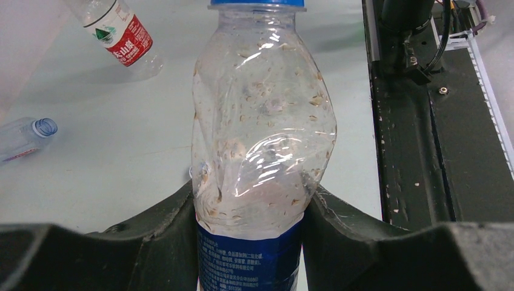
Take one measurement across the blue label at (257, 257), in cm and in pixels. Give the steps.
Actual size ≈ 4.0 cm
Endpoints: (199, 259), (299, 256)
Size in pixels = √((299 − 199)² + (259 − 256)²) = 100 px
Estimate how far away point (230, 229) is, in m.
0.088
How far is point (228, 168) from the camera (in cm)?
8.3
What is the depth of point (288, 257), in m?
0.102
